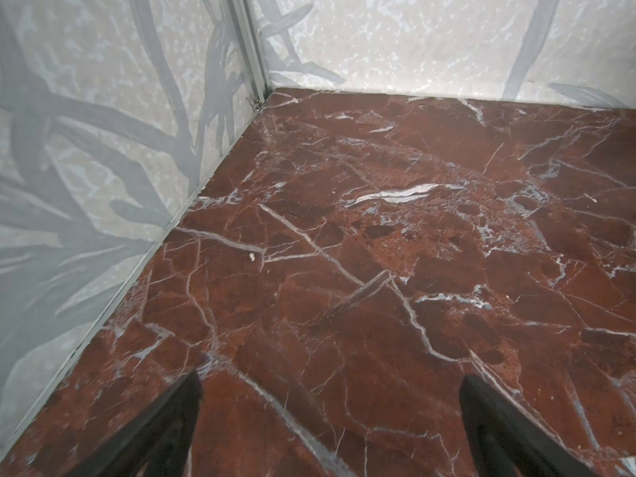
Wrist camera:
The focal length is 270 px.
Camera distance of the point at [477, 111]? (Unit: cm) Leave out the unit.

33.9

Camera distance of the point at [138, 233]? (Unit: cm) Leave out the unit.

32.3

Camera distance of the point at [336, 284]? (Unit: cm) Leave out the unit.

22.7

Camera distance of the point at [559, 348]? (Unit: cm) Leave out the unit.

17.7

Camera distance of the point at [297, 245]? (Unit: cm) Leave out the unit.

25.5

